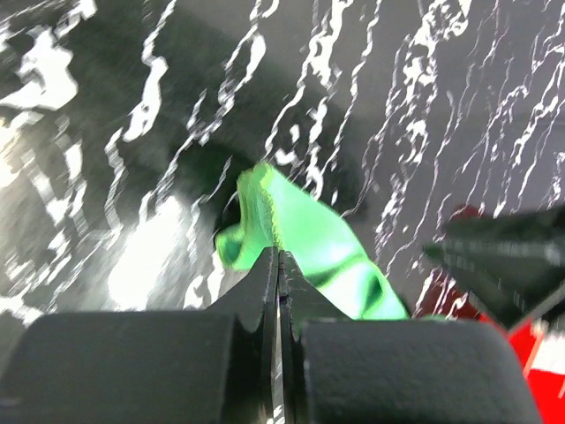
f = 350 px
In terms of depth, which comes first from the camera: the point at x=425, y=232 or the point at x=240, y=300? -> the point at x=240, y=300
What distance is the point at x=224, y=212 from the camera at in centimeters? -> 26.0 centimeters
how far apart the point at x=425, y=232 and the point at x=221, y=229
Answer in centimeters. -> 23.6 centimeters
